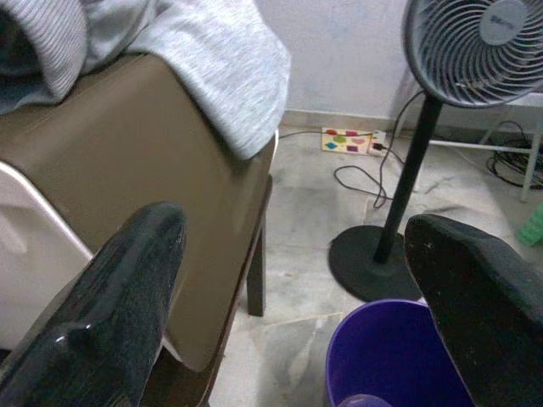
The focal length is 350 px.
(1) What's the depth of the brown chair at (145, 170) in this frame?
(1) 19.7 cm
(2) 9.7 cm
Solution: (1)
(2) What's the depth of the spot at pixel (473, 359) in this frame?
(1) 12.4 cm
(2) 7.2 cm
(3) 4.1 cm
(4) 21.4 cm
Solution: (2)
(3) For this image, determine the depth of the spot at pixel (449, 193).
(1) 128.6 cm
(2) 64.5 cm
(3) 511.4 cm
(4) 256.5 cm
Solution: (1)
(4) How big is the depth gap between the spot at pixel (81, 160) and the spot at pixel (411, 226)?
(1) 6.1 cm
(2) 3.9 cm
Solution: (1)
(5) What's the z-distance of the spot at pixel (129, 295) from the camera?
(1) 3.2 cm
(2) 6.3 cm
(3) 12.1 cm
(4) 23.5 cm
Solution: (2)
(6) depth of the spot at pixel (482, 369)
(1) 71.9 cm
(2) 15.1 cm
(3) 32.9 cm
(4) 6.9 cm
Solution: (4)
